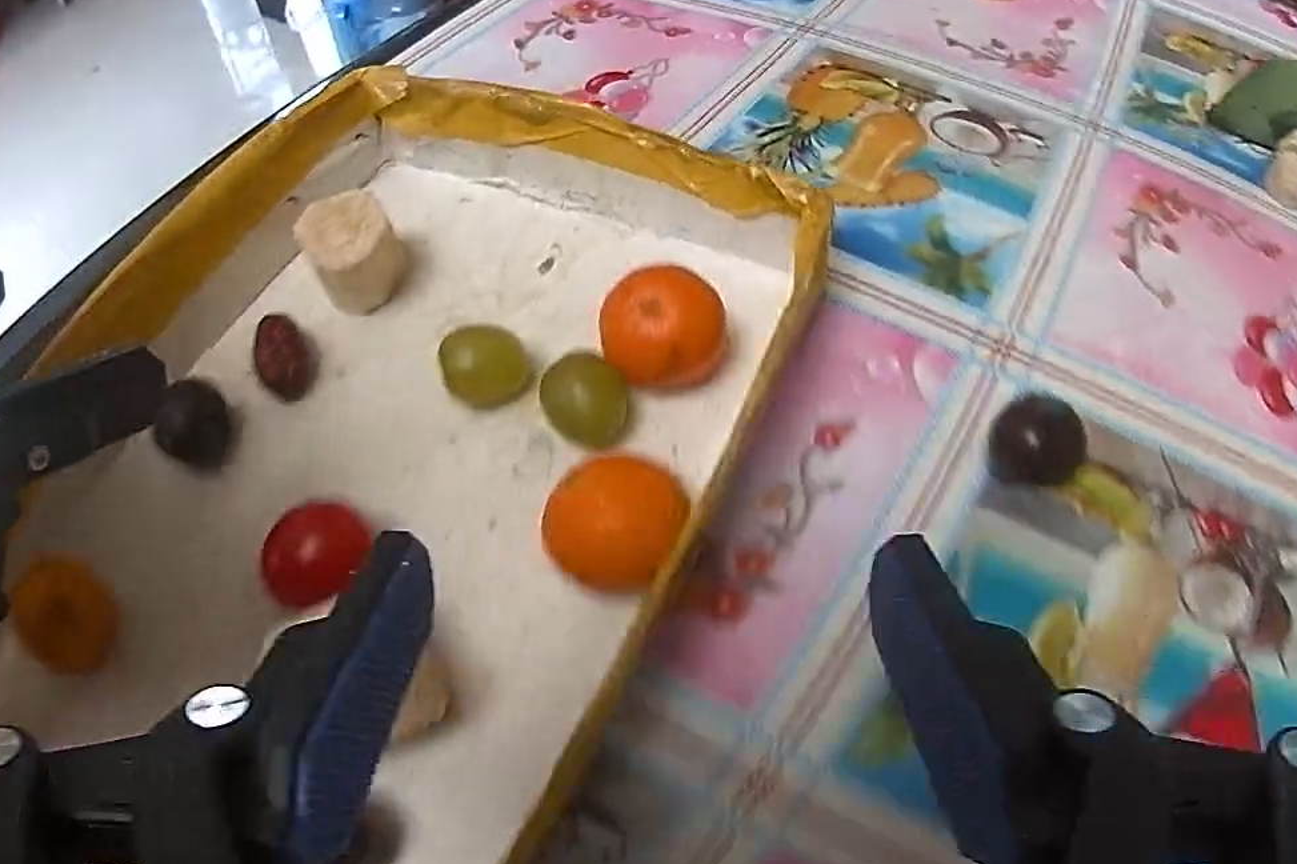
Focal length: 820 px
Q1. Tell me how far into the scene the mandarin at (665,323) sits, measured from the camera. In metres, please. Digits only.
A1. 0.218

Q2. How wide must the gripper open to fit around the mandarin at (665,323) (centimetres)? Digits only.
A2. 3.5

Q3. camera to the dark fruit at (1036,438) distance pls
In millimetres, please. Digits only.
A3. 194

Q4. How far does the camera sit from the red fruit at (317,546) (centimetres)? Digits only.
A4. 18.1

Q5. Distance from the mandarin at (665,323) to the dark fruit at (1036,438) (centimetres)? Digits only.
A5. 10.3

